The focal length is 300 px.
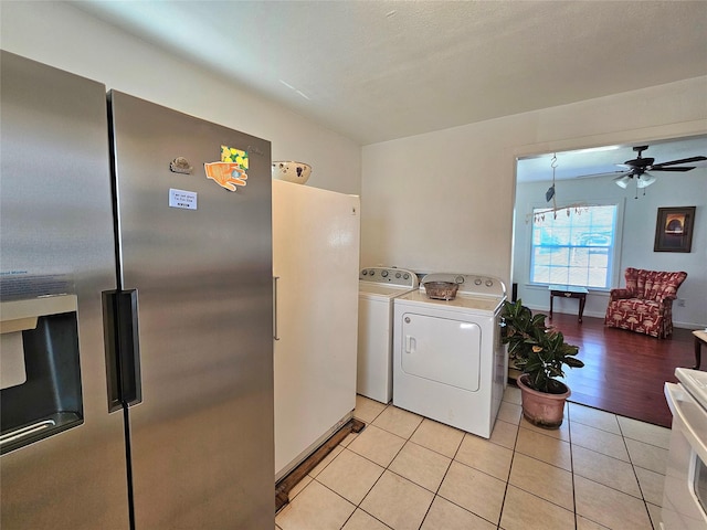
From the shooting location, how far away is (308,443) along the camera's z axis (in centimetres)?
185

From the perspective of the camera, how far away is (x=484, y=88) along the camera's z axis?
2.05 meters

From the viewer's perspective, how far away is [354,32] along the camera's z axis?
149 cm

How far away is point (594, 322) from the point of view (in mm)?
5133

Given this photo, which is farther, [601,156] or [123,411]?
[601,156]

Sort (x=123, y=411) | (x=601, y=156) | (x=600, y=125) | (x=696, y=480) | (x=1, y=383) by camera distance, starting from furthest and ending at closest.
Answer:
1. (x=601, y=156)
2. (x=600, y=125)
3. (x=696, y=480)
4. (x=123, y=411)
5. (x=1, y=383)

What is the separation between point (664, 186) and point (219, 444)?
6.97 meters

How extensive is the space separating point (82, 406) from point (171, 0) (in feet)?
5.28

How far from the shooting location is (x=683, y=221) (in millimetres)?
4711

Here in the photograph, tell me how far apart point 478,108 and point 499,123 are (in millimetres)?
319

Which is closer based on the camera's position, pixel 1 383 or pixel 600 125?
pixel 1 383

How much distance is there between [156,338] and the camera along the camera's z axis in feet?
2.95

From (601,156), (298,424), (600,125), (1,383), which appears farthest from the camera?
(601,156)

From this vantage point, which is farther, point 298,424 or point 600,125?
point 600,125

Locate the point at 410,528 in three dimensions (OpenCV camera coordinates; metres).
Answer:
(0.28, 1.30, 1.46)

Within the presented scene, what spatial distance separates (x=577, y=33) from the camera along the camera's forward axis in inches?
58.6

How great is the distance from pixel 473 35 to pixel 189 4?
4.43 ft

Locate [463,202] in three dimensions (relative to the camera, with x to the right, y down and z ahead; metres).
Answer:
(1.02, -0.58, 2.77)

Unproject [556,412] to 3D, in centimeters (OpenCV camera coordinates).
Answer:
(148, 108, 217)

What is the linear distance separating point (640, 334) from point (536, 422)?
378 cm

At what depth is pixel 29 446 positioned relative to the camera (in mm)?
672

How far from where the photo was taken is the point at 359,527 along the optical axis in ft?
4.80

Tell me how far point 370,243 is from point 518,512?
2.48 metres
